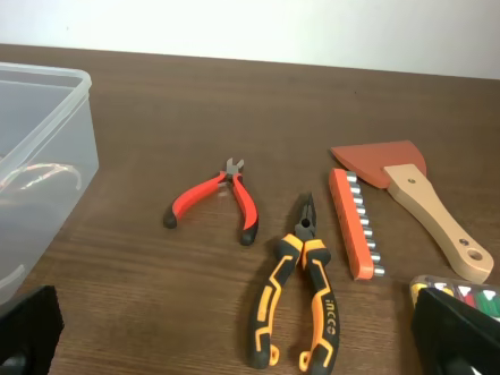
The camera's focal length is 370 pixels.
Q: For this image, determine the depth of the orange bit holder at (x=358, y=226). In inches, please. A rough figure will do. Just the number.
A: 12
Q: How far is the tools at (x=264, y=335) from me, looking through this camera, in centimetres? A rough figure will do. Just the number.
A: 22
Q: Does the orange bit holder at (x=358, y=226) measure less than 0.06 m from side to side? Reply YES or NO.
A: YES
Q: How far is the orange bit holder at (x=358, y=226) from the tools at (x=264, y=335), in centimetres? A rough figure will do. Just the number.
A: 13
